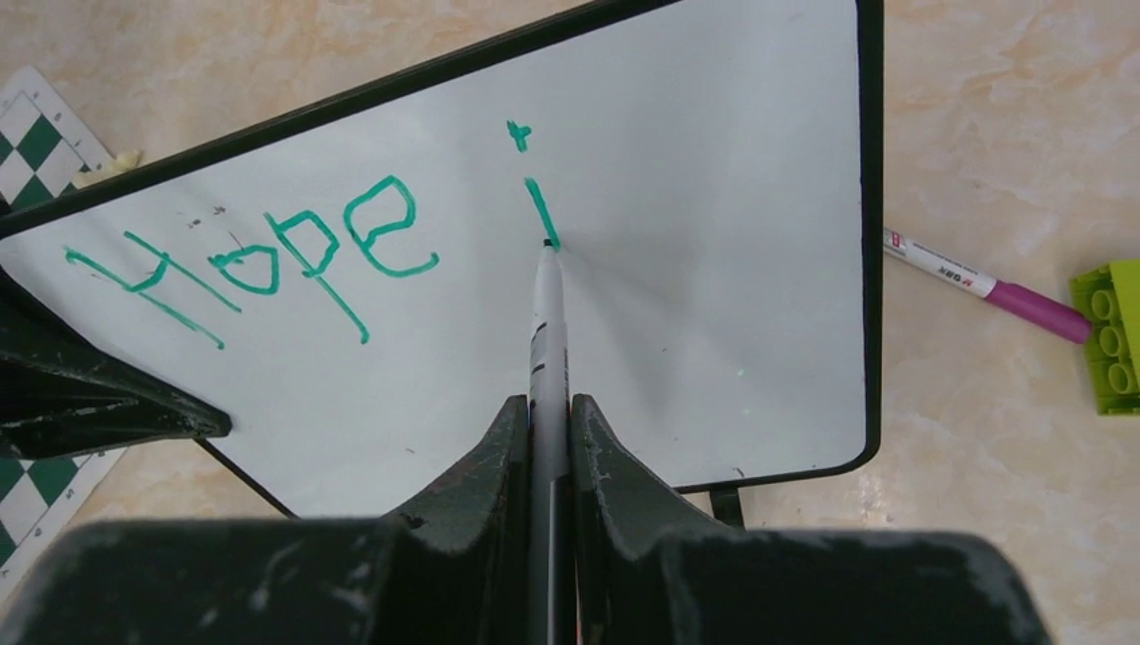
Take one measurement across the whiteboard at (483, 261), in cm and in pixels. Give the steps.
Actual size: about 30.2 cm
Endpoints: (41, 300), (862, 228)
Apparent size = sqrt((862 - 41)^2 + (300 - 228)^2) = 824 px
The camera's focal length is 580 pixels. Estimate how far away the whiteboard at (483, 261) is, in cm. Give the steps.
Depth = focal length * actual size / apparent size = 580 * 30.2 / 824 = 21.3 cm
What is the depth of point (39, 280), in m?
0.216
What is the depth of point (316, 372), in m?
0.242
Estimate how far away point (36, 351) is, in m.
0.221
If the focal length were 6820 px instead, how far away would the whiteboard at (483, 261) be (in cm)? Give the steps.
Depth = focal length * actual size / apparent size = 6820 * 30.2 / 824 = 250.0 cm
